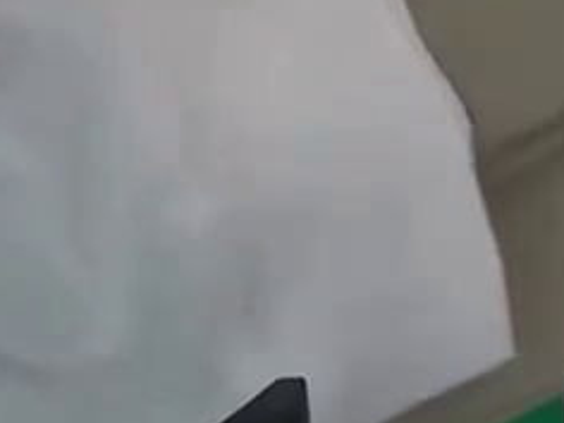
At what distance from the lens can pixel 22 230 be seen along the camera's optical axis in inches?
4.46

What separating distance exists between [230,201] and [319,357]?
0.093 ft

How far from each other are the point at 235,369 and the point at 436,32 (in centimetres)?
6.3

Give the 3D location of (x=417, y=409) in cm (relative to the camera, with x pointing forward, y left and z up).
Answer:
(13.8, -2.5, -3.6)

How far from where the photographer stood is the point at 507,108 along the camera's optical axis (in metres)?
0.131

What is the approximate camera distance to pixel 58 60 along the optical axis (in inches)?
4.47

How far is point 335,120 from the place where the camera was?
12.3 centimetres

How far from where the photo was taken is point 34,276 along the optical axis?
0.114 m

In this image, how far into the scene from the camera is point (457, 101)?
0.128 metres

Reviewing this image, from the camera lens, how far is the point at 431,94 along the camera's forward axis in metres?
0.126

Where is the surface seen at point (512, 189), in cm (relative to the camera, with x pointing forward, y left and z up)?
(13.6, -4.1, 0.4)

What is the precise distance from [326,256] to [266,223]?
0.43 inches

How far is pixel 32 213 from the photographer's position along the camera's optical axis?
0.372ft

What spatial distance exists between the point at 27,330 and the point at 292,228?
41 millimetres

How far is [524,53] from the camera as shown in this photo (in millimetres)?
130

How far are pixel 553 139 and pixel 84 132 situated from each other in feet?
0.255

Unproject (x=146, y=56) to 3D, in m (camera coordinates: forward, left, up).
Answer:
(0.117, 0.019, 0.022)

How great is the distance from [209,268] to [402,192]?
3.3 cm
